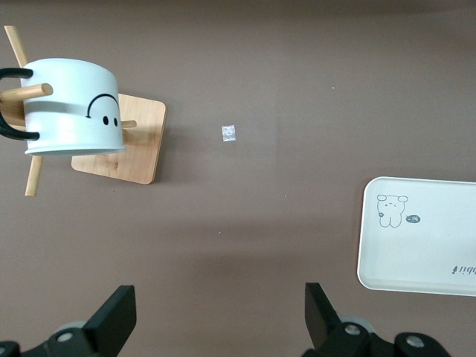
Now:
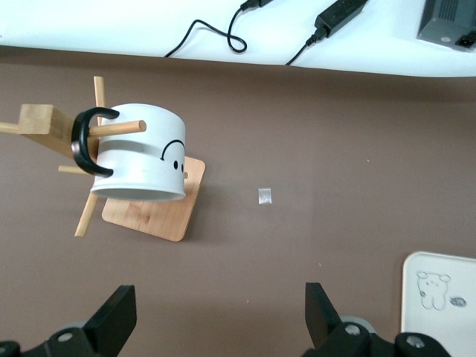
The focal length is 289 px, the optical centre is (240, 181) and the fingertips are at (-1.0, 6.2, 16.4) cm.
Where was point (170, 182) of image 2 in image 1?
[102, 139]
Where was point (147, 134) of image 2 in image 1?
[66, 93]
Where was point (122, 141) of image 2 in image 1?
[41, 102]
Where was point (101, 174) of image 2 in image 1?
[28, 138]
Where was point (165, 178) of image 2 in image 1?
[96, 135]
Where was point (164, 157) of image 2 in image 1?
[90, 114]
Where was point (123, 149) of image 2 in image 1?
[44, 110]
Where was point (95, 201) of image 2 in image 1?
[40, 161]
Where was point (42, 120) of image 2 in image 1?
out of view
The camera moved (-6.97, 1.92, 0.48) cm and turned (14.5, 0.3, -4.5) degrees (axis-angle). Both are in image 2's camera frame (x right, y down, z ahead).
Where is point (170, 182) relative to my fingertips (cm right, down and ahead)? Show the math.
Match in image 1: (102, 139)
Lens distortion: small
Corrected for the turn = (102, 139) rotated by (-14.5, -0.3, 4.5) degrees = (102, 202)
Disparity in x = 102 - 170 = -68 px
Pixels from centre = 102 - 240 = -138 px
Depth = (focal length · move right - pixels from centre · move ahead) / disparity = (289 · (-6.97) - (-138) · 0.48) / (-68) = (-2014.33 - (-66.24)) / (-68) = -1948.09 / (-68) = 28.6 cm
Right of the camera = (x - centre x) · depth / focal length = (170 - 240) · 28.6 / 289 = -6.9 cm
Down from the camera = (y - centre y) · depth / focal length = (182 - 181) · 28.6 / 289 = 0.1 cm
Offset = (right, down, depth) - fingertips = (-6.9, 0.1, 28.6) - (-1.0, 6.2, 16.4) = (-5.9, -6.1, 12.2) cm
Would the fingertips close on that exact spot? no
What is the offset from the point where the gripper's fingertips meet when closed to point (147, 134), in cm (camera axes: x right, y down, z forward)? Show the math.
Match in image 1: (66, 93)
Lens distortion: small
Corrected for the turn = (66, 93) rotated by (-14.5, -0.3, 4.5) degrees = (77, 156)
Disparity in x = 77 - 147 = -70 px
Pixels from centre = 77 - 240 = -163 px
Depth = (focal length · move right - pixels from centre · move ahead) / disparity = (289 · (-6.97) - (-163) · 0.48) / (-70) = (-2014.33 - (-78.24)) / (-70) = -1936.09 / (-70) = 27.7 cm
Right of the camera = (x - centre x) · depth / focal length = (147 - 240) · 27.7 / 289 = -8.9 cm
Down from the camera = (y - centre y) · depth / focal length = (134 - 181) · 27.7 / 289 = -4.5 cm
Offset = (right, down, depth) - fingertips = (-8.9, -4.5, 27.7) - (-1.0, 6.2, 16.4) = (-7.9, -10.7, 11.3) cm
Would the fingertips close on that exact spot? no
